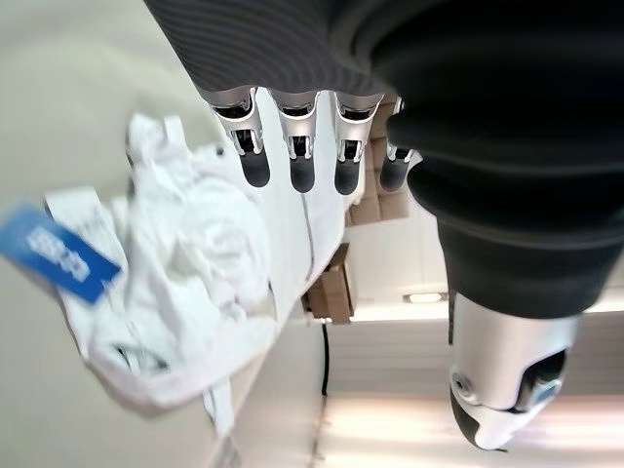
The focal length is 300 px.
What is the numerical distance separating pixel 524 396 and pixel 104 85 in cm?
43.3

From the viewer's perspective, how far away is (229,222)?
0.422 m

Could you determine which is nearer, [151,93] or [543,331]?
[543,331]

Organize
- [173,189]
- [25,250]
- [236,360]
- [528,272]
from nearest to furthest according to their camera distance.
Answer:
1. [528,272]
2. [25,250]
3. [173,189]
4. [236,360]

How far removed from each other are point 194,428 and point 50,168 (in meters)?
0.354

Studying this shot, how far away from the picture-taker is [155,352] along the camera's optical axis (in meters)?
0.358

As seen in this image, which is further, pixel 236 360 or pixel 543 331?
pixel 236 360

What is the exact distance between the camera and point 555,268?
0.231 ft

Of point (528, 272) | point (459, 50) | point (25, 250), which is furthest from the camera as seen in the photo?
point (25, 250)

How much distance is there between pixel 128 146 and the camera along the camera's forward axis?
1.081ft

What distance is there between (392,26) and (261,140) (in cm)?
9.8

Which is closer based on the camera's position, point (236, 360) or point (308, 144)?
point (308, 144)

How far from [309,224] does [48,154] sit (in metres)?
0.740

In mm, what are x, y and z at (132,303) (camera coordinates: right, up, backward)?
(-211, -59, -333)

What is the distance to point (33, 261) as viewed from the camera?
25.3 centimetres

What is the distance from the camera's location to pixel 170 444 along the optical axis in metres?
0.371

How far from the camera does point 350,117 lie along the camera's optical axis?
0.417 ft

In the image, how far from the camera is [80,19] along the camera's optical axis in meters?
0.295

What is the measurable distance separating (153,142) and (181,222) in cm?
9.6

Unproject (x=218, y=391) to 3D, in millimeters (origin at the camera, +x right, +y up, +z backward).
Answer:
(-155, -212, -451)

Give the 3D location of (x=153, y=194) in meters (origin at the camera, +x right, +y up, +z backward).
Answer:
(-0.197, 0.065, -0.352)

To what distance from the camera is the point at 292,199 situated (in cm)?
83.5

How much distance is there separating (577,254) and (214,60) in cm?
9.3
